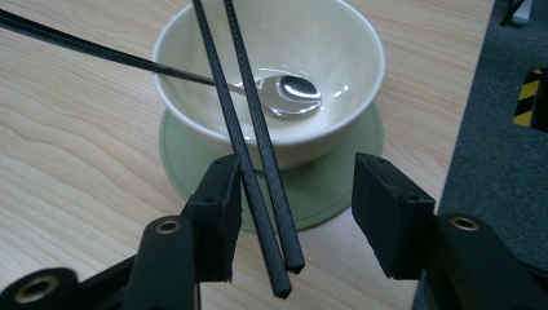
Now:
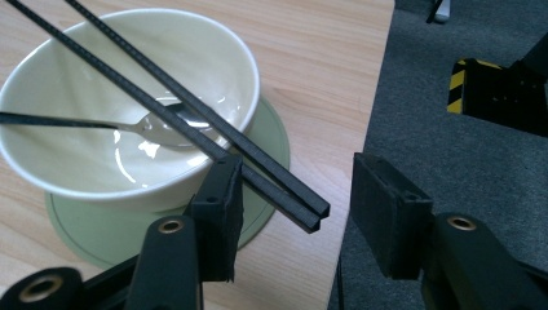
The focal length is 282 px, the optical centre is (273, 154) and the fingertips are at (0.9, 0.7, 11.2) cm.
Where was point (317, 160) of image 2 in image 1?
[409, 145]
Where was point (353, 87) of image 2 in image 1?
[447, 78]
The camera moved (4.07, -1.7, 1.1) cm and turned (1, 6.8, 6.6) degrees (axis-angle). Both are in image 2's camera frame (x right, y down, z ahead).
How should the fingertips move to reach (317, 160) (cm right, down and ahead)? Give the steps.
In image 1: (409, 145)
Lens distortion: small
Without the rotation = (409, 145) rotated by (-1, -6.8, -6.6) degrees = (368, 137)
Parallax in x = 368 − 317 = 51 px
Pixels from centre = 368 − 273 = 95 px
Depth = (focal length × move right − pixels from centre × move ahead) ÷ parallax = (282 × 4.07 − 95 × 1.1) ÷ 51 = (1147.74 − 104.5) ÷ 51 = 1043.24 ÷ 51 = 20.5 cm
Right of the camera = (x − centre x) × depth ÷ focal length = (317 − 273) × 20.5 ÷ 282 = 3.2 cm
Down from the camera = (y − centre y) × depth ÷ focal length = (160 − 154) × 20.5 ÷ 282 = 0.4 cm
From the fingertips = (right, down, depth) − fingertips = (3.2, 0.4, 20.5) − (0.9, 0.7, 11.2) = (2.3, -0.3, 9.3) cm
Between the fingers? no
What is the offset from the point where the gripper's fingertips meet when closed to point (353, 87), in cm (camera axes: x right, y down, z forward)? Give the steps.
In image 1: (447, 78)
Lens distortion: small
Without the rotation = (447, 78) rotated by (-1, -6.8, -6.6) degrees = (394, 71)
Parallax in x = 394 − 353 = 41 px
Pixels from centre = 394 − 273 = 121 px
Depth = (focal length × move right − pixels from centre × move ahead) ÷ parallax = (282 × 4.07 − 121 × 1.1) ÷ 41 = (1147.74 − 133.1) ÷ 41 = 1014.64 ÷ 41 = 24.7 cm
Right of the camera = (x − centre x) × depth ÷ focal length = (353 − 273) × 24.7 ÷ 282 = 7.0 cm
Down from the camera = (y − centre y) × depth ÷ focal length = (87 − 154) × 24.7 ÷ 282 = -5.9 cm
From the fingertips = (right, down, depth) − fingertips = (7.0, -5.9, 24.7) − (0.9, 0.7, 11.2) = (6.1, -6.6, 13.5) cm
Between the fingers? no
